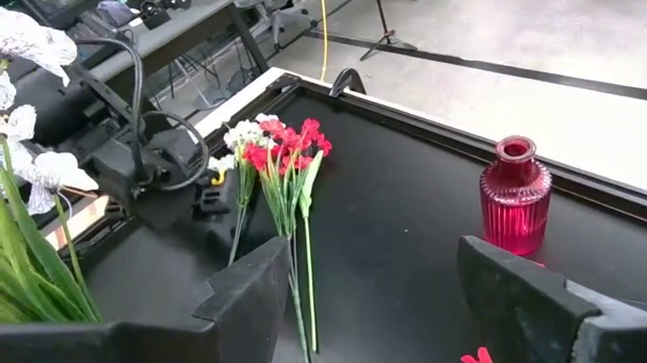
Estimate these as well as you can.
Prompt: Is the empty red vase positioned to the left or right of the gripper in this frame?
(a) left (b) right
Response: (b) right

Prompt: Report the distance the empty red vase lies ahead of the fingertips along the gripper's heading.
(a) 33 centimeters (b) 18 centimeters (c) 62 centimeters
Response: (b) 18 centimeters

